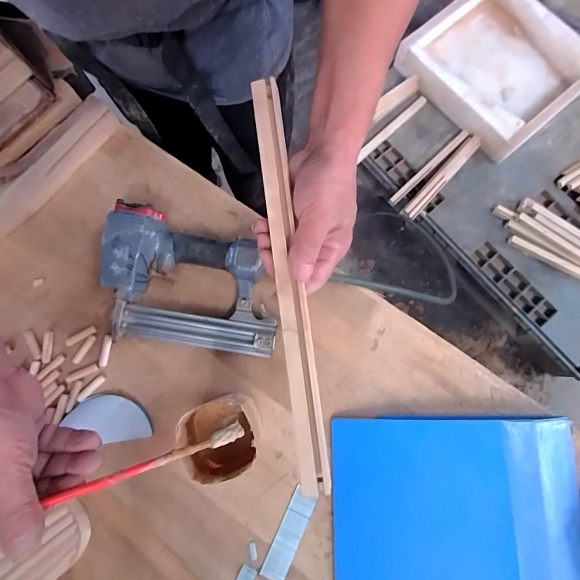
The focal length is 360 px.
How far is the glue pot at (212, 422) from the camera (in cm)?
40.8
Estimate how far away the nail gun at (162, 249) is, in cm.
45.3
